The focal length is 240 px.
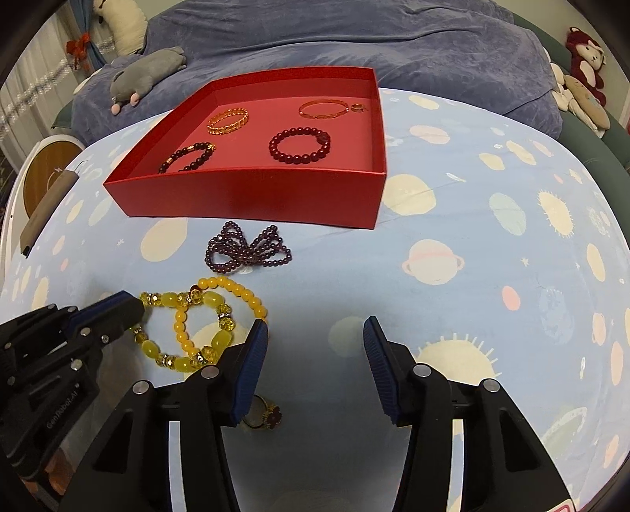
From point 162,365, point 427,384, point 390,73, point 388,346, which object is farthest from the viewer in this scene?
point 390,73

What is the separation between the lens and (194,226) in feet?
0.585

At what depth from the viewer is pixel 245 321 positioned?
0.140 m

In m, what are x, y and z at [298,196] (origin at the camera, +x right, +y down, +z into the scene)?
(-0.011, -0.042, 0.146)

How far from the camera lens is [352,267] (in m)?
0.152

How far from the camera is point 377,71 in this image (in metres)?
0.565

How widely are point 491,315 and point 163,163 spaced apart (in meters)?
0.344

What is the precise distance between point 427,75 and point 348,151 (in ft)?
2.234

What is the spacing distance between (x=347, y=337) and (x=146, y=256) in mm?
171

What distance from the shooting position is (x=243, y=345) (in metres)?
0.095

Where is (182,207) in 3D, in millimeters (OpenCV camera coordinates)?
(-107, -46, 171)

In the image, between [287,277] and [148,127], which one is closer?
[287,277]

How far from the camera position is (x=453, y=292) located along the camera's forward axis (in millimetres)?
138

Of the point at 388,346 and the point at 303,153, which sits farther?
the point at 303,153

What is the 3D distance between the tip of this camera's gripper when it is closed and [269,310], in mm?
34

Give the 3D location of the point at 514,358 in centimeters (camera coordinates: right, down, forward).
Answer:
(12.9, 6.1, 11.1)

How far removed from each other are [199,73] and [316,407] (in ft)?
3.596

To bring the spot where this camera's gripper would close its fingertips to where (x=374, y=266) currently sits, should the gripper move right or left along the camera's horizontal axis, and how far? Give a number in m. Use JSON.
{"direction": "right", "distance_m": 0.036}

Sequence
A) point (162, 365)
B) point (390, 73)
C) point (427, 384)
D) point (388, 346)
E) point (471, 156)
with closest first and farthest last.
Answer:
point (427, 384)
point (388, 346)
point (162, 365)
point (471, 156)
point (390, 73)

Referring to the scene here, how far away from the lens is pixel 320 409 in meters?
0.113

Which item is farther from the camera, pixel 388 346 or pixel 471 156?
pixel 471 156

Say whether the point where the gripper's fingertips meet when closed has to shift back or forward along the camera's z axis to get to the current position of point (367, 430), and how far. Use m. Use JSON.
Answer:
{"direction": "back", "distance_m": 0.024}

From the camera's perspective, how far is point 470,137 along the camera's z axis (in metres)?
0.226

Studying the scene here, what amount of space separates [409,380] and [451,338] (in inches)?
2.75

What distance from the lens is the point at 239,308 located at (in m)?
0.145

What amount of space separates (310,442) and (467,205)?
0.205m

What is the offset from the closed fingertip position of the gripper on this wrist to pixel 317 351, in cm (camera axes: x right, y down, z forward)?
(0.0, 1.1, 0.0)
